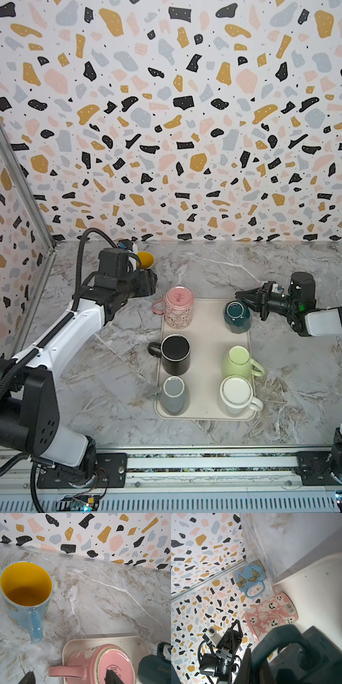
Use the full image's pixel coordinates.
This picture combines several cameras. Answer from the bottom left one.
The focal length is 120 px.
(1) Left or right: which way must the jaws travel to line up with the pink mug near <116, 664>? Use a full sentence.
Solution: The pink mug near <116, 664> lies to the gripper's right.
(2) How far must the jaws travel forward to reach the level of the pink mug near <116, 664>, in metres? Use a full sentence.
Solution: Looking down the gripper's axis, the fingertips are behind the pink mug near <116, 664> by 0.068m.
